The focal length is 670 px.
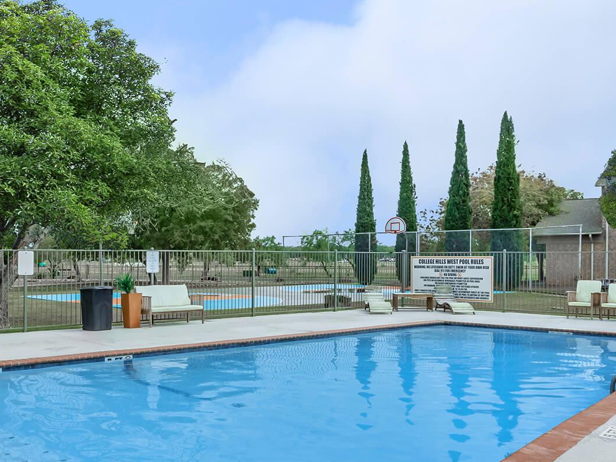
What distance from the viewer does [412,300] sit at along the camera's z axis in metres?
20.4

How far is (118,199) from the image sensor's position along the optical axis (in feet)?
55.2

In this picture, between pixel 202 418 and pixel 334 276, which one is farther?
pixel 334 276

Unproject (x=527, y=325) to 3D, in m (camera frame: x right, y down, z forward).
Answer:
(5.06, 2.19, 15.39)

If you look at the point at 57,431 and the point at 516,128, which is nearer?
the point at 57,431

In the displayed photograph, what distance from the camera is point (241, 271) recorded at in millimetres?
21002

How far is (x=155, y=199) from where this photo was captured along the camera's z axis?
17713 millimetres

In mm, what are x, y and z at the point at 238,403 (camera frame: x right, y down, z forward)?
(-851, 2099, 7989)

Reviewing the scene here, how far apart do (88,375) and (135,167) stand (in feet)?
25.5

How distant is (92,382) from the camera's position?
9.10m

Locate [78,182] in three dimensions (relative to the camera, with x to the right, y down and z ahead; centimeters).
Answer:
(-500, -102, 1485)

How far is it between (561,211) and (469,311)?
2907cm

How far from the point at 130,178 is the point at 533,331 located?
10243mm

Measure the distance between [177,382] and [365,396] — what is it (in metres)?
2.65

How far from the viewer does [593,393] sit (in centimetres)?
861

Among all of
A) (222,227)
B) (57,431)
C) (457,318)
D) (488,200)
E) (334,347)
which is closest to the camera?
(57,431)

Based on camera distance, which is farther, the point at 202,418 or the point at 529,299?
the point at 529,299

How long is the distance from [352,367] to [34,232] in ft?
36.7

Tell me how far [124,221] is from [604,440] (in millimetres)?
20398

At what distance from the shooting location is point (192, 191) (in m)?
29.2

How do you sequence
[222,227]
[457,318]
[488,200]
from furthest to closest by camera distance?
[488,200], [222,227], [457,318]

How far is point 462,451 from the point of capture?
619 cm

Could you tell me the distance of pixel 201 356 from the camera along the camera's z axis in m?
11.5
